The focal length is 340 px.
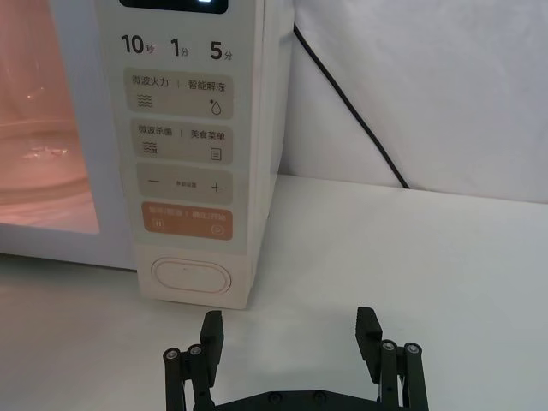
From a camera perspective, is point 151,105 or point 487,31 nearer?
point 151,105

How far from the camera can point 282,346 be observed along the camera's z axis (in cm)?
24.8

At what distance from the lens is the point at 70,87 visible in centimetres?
18.0

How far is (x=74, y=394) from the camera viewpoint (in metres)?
0.20

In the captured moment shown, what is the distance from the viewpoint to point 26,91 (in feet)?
1.35

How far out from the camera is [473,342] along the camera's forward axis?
0.859 feet

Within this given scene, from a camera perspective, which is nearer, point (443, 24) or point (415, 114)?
point (443, 24)

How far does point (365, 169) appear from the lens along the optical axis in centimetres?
49.4

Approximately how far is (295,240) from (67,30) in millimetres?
267

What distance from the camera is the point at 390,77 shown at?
0.42m

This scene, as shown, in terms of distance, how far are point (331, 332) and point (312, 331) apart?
0.58 inches

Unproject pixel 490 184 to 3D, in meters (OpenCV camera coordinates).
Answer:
(0.309, -0.033, 0.477)

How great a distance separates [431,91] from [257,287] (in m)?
0.33

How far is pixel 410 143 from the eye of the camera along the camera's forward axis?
1.525 ft

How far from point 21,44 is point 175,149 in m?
0.34

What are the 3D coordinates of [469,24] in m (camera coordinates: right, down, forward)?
(0.224, -0.210, 0.382)

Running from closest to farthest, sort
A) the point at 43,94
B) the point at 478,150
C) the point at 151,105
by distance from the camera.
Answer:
the point at 151,105 → the point at 43,94 → the point at 478,150

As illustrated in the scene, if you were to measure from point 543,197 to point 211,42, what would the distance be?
0.52 meters

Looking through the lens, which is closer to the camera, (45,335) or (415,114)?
(45,335)

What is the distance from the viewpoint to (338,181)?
0.51m

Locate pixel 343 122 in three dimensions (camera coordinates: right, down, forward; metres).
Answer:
(0.097, -0.117, 0.465)

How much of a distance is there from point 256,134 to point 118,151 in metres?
0.08

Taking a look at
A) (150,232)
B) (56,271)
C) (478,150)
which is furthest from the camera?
(478,150)
